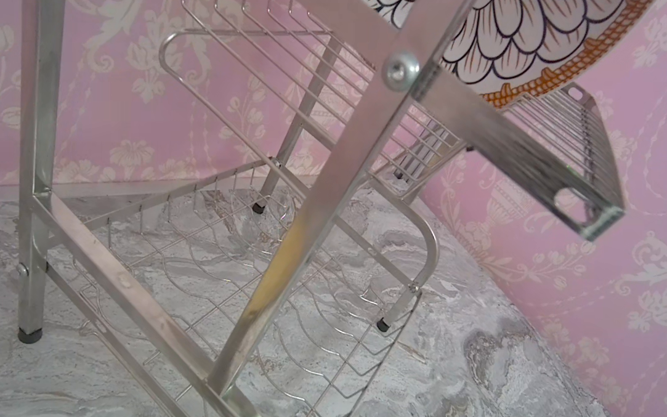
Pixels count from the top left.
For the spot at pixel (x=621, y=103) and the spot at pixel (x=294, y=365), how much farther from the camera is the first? Behind the spot at pixel (x=294, y=365), at a greater camera distance, sits the spot at pixel (x=621, y=103), by 10.5 inches.
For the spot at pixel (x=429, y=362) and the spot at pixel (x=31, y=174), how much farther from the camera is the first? Behind the spot at pixel (x=31, y=174), at a greater camera distance, sits the spot at pixel (x=429, y=362), by 12.0 inches.
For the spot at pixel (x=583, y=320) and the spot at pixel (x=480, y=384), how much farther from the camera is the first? Behind the spot at pixel (x=480, y=384), at a greater camera distance, sits the spot at pixel (x=583, y=320), by 7.3 inches.
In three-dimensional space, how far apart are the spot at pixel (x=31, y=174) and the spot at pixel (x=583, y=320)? Straight-line distance, the spot at pixel (x=31, y=174) to the spot at pixel (x=583, y=320): 32.6 inches.
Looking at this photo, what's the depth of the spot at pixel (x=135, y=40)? The camera is separated from the spot at pixel (x=135, y=40) by 16.7 inches.
